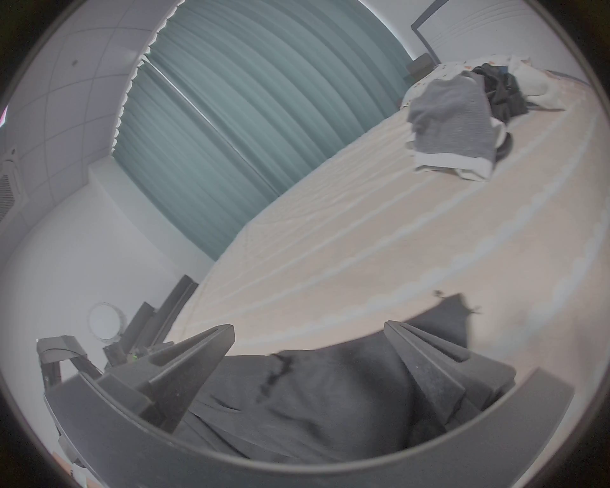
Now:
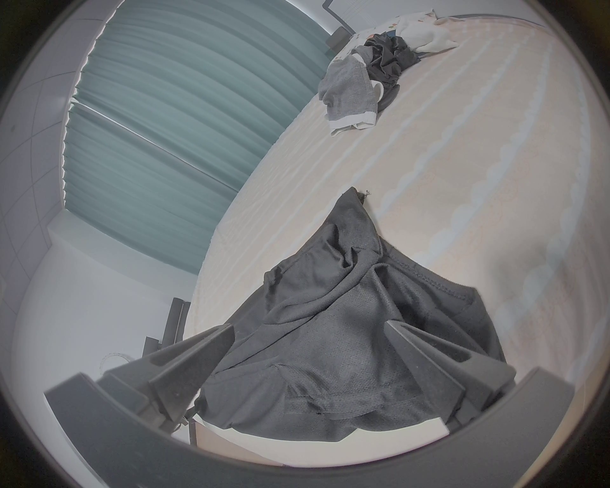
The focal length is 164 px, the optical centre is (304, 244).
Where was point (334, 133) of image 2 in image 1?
[420, 169]
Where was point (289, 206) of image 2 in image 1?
[333, 252]
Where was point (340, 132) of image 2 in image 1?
[429, 172]
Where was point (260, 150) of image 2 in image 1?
[314, 161]
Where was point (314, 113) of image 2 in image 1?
[387, 136]
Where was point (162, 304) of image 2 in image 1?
[171, 275]
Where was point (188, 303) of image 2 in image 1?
[195, 285]
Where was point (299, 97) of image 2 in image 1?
[368, 119]
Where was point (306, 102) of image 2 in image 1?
[375, 124]
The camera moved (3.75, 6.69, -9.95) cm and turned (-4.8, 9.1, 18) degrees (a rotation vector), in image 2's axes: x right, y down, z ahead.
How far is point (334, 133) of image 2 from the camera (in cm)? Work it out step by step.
Same point in image 1: (420, 169)
Lens distortion: too large to triangulate
Estimated depth ≈ 35.0 cm
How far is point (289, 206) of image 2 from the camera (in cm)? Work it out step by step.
Same point in image 1: (333, 252)
Lens distortion: small
Without the rotation = (333, 252) rotated by (4.8, -9.1, -18) degrees = (306, 233)
Shift in y = 233 − 206 = 27 px
Pixels from centre = 233 − 244 = -11 px
Depth = (focal length × move down − pixels from centre × move ahead) ÷ shift = (164 × 6.69 − (-11) × (-9.95)) ÷ 27 = (1097.16 − 109.45) ÷ 27 = 987.71 ÷ 27 = 36.6 cm
